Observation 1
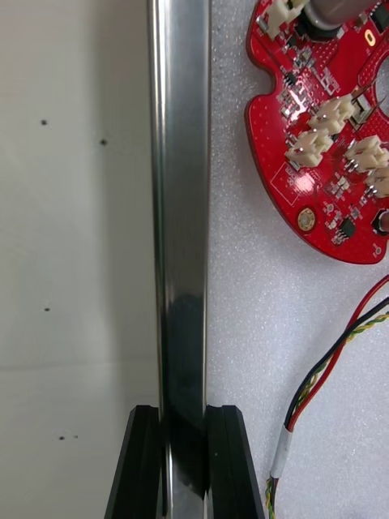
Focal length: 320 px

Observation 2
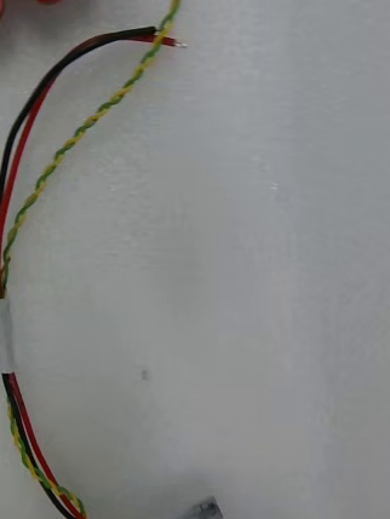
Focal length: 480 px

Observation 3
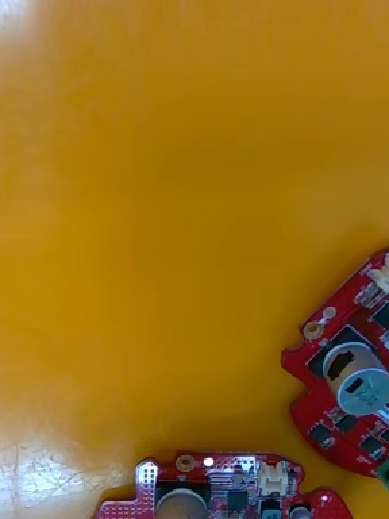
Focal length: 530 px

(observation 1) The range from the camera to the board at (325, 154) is 11.7cm.
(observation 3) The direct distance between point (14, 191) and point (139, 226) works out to 3.2cm.
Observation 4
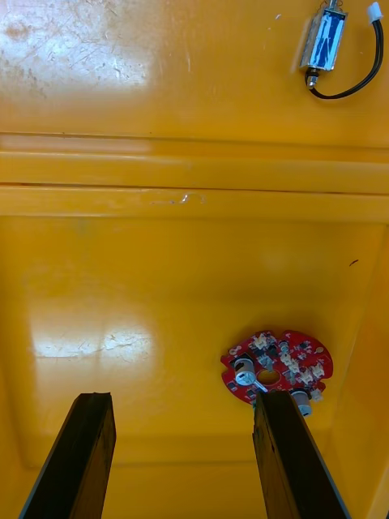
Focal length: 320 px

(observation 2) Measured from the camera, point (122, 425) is 14.9cm away.
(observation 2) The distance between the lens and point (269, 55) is 13.5cm.
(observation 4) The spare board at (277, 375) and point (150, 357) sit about 11.2cm from each other.
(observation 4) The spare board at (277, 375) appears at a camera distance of 27.6cm.
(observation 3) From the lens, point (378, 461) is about 17.5cm away.
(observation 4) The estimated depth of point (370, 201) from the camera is 16.0cm.
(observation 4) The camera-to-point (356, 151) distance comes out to 21.2cm.
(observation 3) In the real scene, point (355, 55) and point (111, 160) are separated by 6.8cm, point to point.
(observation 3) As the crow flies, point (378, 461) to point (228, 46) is 13.8cm.
